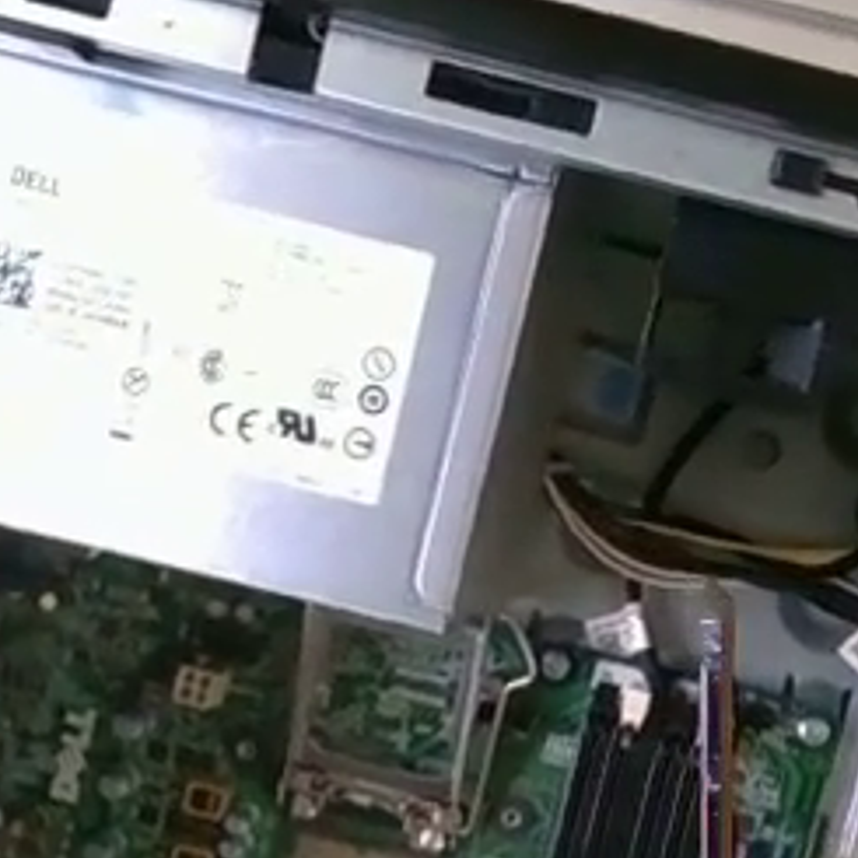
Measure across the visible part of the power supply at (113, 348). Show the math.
Real size ~ 7.6 cm
Opposite edges: (68, 535), (178, 86)
Size in pixels = sqrt((178 - 68)**2 + (535 - 86)**2) = 462 px
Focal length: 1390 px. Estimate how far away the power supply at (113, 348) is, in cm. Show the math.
Distance from the camera = focal length * real size / size in pixels = 1390 * 7.6 / 462 = 22.9 cm
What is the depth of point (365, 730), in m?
0.38
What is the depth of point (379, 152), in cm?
22.7
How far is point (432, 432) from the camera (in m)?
0.23
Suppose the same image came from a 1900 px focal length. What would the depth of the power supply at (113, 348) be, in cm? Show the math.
Distance from the camera = focal length * real size / size in pixels = 1900 * 7.6 / 462 = 31.3 cm
